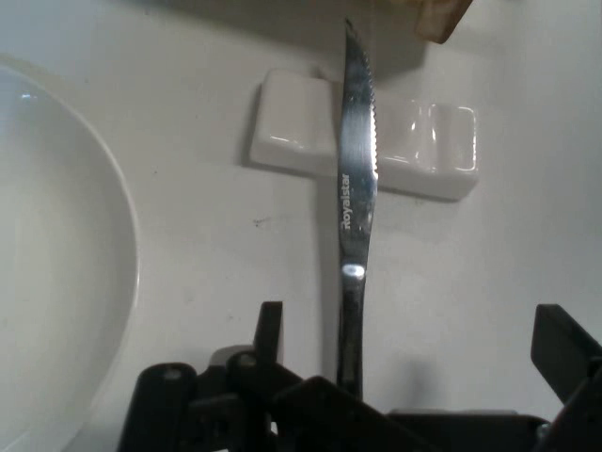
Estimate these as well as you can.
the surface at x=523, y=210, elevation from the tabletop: 0 mm.
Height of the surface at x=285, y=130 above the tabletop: 18 mm.
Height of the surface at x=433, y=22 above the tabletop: 31 mm.
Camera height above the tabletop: 244 mm.
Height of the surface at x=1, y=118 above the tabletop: 15 mm.
